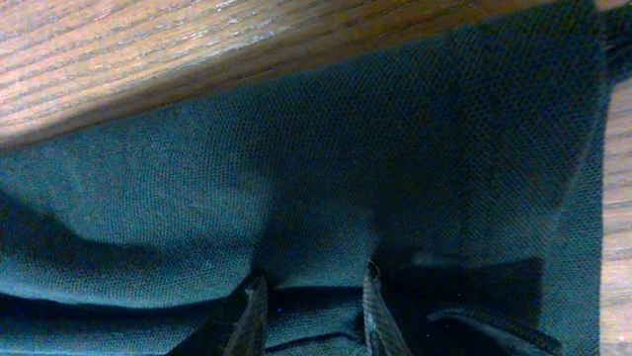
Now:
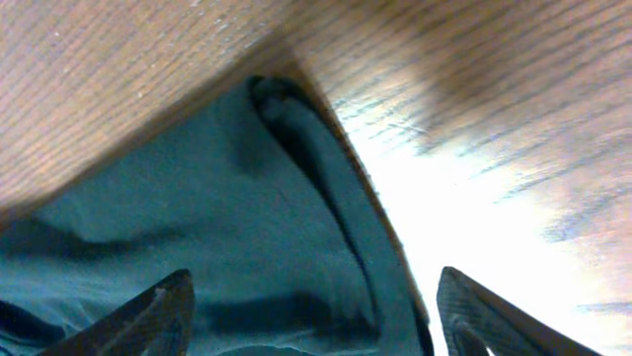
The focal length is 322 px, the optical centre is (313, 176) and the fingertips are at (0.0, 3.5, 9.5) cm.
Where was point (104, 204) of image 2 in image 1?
[112, 177]
